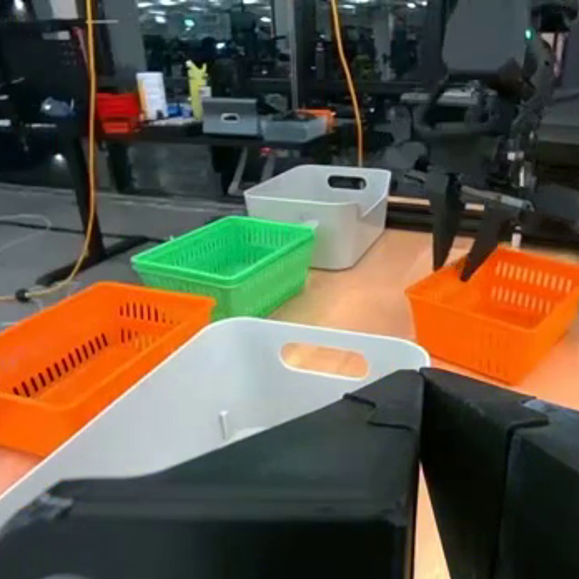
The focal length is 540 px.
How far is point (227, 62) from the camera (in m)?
2.732
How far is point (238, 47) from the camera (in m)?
2.821
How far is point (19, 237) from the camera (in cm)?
253.3
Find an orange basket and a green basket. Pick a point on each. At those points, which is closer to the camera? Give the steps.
Orange basket: pixel (34, 381), depth ≈ 38.9 cm
Green basket: pixel (267, 272), depth ≈ 49.8 cm
Comparison: 38.9 < 49.8
Closer: orange basket
